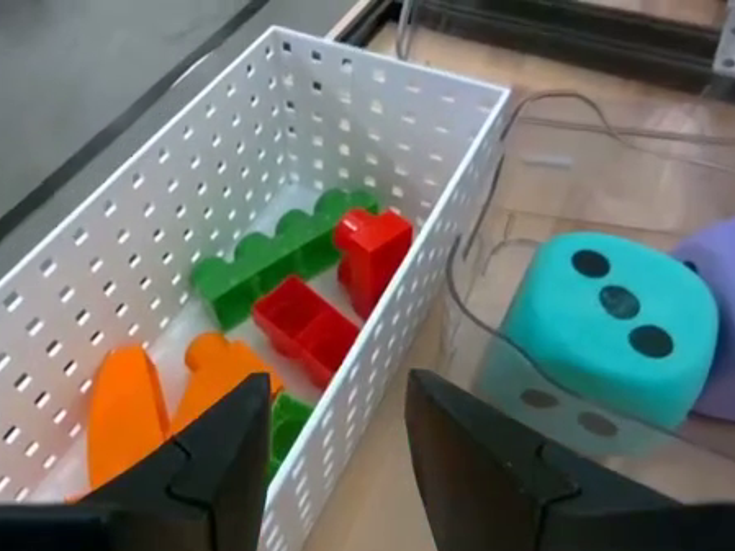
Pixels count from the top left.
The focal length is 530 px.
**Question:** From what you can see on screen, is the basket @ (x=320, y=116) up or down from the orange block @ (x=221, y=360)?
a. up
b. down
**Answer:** a. up

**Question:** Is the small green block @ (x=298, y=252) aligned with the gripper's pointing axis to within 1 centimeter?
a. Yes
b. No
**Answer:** b. No

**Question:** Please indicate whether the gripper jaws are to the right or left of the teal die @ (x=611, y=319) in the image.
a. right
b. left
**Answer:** b. left

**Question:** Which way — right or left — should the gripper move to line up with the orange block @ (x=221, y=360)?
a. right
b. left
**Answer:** b. left

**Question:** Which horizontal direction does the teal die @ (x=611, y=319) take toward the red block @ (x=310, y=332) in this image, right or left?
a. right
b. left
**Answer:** b. left

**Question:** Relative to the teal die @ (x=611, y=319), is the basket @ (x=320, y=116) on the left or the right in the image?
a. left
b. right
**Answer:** a. left

